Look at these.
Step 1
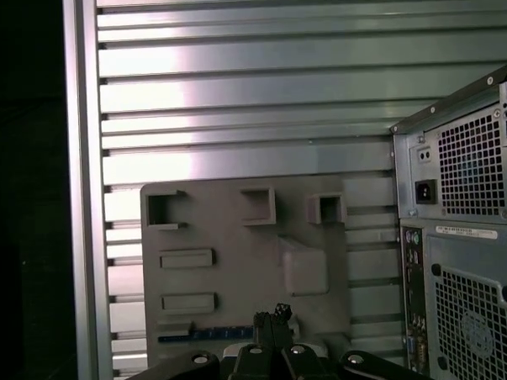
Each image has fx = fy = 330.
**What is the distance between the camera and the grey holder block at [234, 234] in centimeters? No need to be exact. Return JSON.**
{"value_cm": 36}

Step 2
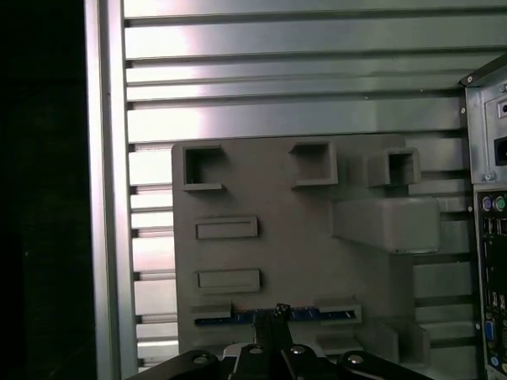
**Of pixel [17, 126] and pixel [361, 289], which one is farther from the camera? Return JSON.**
{"value": "pixel [17, 126]"}

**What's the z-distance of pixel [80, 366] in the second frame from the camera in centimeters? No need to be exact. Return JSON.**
{"value_cm": 109}

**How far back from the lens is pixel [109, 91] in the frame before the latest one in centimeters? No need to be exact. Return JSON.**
{"value_cm": 37}

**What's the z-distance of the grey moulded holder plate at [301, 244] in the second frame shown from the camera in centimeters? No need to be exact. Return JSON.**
{"value_cm": 30}

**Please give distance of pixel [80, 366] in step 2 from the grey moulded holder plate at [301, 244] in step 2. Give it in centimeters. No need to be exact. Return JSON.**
{"value_cm": 114}

